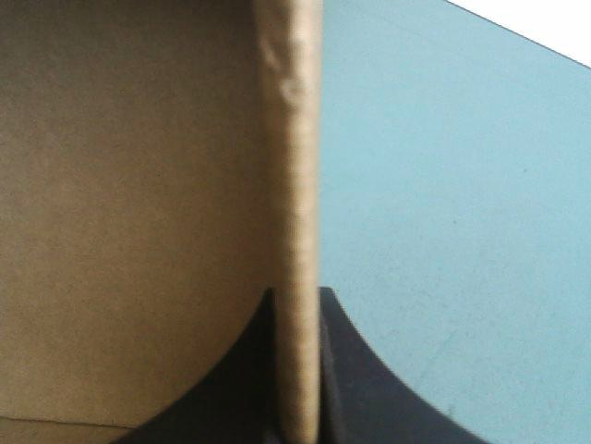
Seen from the camera, pixel (423,157) lies at a depth of 16 inches.
Judging by eye, pixel (557,114) is 17 inches from the camera.
Pixel (482,297) lies at roughly 15 inches from the camera.
